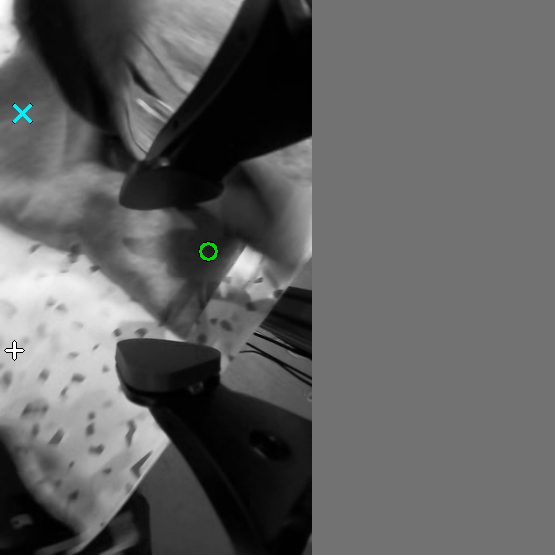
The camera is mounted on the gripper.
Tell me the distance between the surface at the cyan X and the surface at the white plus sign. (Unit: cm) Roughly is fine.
Approximately 18 centimeters.
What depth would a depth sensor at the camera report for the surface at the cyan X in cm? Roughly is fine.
Approximately 17 centimeters.
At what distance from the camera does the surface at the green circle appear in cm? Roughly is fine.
Approximately 20 centimeters.
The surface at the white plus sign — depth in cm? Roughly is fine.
Approximately 18 centimeters.
